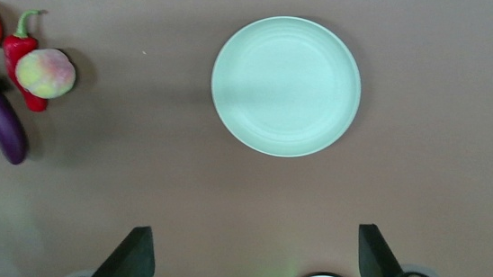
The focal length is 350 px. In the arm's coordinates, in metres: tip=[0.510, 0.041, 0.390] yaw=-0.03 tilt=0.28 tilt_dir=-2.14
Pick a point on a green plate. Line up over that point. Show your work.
Green plate: pixel (287, 87)
Where the gripper would land: (307, 53)
Gap right in the image ≈ -0.030 m
Gap up in the image ≈ -0.055 m
Image right, in the arm's axes = (cos(yaw), sin(yaw)) = (cos(-0.03), sin(-0.03)) = (1.000, -0.030)
Image up, in the arm's axes = (-sin(yaw), cos(yaw)) = (0.030, 1.000)
Move = gap right × image right + gap up × image up = -0.030 × (1.000, -0.030) + (-0.055) × (0.030, 1.000) = (-0.032, -0.054) m
Goal = tip + move = (0.510, 0.041) + (-0.032, -0.054) = (0.478, -0.013) m
Distance to move = √((-0.032)² + (-0.054)²) = 0.063 m
Lined up before moving (within 0.02 m)? 0.063 ≥ 0.02, so no
